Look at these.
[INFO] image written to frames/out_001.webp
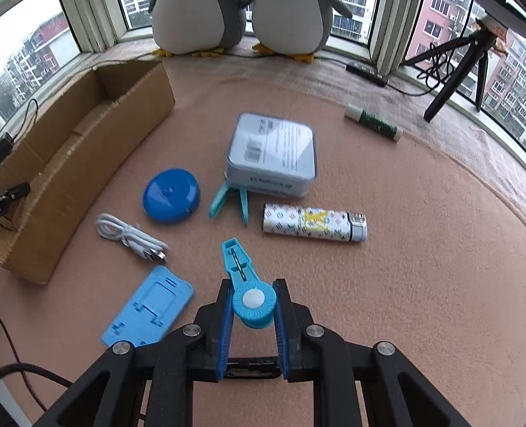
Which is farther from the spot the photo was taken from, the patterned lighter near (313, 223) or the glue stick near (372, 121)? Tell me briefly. I'd go with the glue stick.
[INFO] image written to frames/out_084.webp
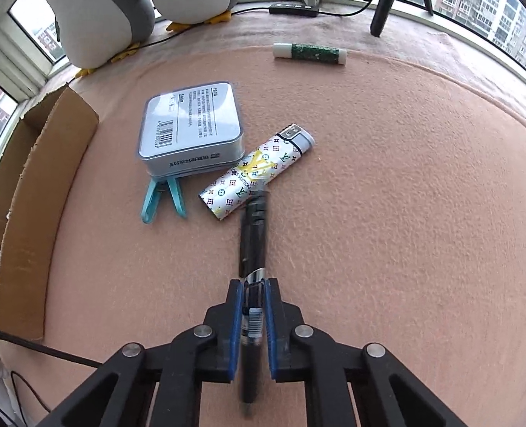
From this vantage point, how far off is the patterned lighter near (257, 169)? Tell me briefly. 143 millimeters.
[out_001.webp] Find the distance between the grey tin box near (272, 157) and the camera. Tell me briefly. The camera is 173 millimeters from the grey tin box near (272, 157).
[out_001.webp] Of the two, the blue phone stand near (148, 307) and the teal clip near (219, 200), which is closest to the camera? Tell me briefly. Closer: the blue phone stand
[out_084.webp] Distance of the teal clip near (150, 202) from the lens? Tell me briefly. 145 millimeters.
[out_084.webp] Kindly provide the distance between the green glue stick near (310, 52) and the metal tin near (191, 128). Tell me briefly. That's roughly 139 millimeters.
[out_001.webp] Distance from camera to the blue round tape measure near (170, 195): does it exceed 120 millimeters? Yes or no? yes
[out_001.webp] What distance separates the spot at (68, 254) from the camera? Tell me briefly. 166 millimeters.
